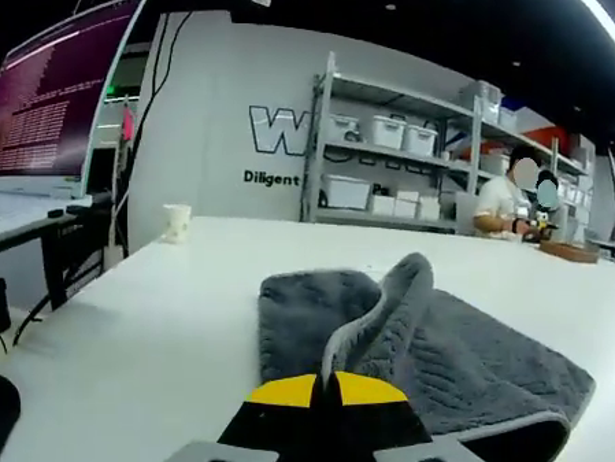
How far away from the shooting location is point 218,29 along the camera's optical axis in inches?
89.29

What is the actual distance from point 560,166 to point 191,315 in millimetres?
4824

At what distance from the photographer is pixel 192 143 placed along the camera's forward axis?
2439 mm

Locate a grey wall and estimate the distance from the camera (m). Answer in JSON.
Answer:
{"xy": [219, 110], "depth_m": 2.516}

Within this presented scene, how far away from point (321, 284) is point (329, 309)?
0.158ft

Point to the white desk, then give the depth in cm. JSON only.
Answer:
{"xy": [149, 329], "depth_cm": 26.2}

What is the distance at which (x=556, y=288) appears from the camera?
0.505m

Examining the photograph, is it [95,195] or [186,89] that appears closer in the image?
[95,195]

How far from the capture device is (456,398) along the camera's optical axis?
184mm

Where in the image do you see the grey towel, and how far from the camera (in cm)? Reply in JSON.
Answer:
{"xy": [452, 355], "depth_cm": 23.9}

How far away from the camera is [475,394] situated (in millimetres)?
184

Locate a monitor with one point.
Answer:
(62, 89)

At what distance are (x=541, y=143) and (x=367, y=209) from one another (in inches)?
137.14

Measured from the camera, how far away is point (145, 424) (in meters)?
0.141

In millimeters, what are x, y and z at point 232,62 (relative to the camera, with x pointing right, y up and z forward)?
(-752, 1660, 2443)

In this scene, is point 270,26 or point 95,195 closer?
point 95,195

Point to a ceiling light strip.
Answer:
[599, 15]

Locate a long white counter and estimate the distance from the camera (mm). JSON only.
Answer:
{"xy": [219, 315], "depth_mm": 320}

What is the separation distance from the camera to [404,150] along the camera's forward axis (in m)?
2.319

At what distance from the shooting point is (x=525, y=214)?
141.2 cm

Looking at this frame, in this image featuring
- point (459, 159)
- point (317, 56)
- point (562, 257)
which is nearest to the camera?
point (562, 257)

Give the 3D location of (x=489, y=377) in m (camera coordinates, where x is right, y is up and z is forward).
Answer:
(0.167, -0.134, 0.203)

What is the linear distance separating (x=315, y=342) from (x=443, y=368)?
125 mm
